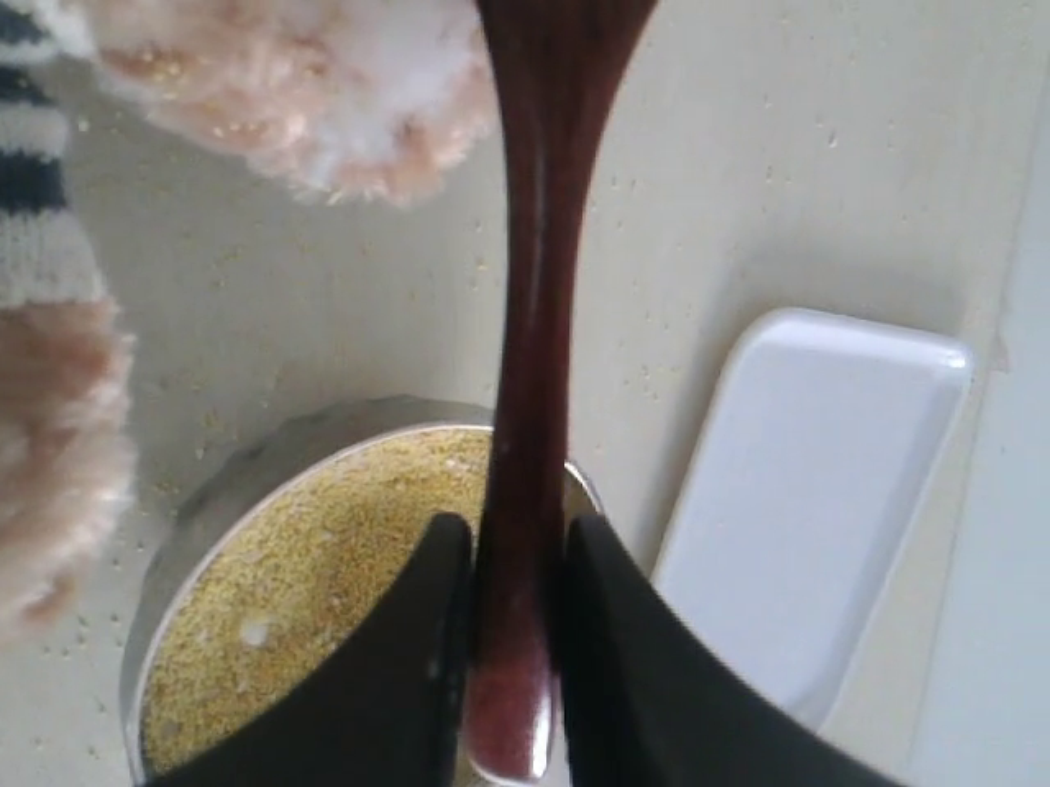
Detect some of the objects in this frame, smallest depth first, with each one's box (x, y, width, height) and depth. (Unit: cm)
- pink fluffy slipper: [0, 3, 133, 641], 10.4 cm
- pink fluffy slipper: [15, 0, 480, 203], 12.7 cm
- round metal bowl: [120, 397, 482, 387], 19.1 cm
- white plastic tray: [653, 310, 320, 420], 40.9 cm

